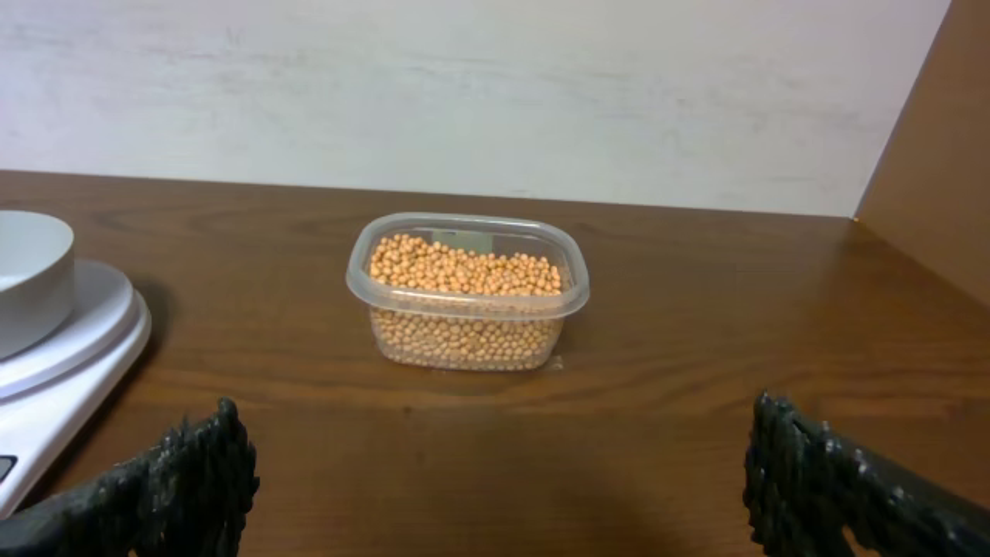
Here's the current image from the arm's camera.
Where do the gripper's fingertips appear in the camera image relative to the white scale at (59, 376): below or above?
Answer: The gripper's fingertips appear below the white scale at (59, 376) in the camera image.
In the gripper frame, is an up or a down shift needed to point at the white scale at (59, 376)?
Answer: For pointing at the white scale at (59, 376), the required vertical shift in the gripper's frame is down.
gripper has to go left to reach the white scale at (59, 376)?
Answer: Yes.
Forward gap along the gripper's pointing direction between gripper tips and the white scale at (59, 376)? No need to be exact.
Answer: The forward offset of the white scale at (59, 376) from the gripper's fingertips along the approach axis is 6 inches.
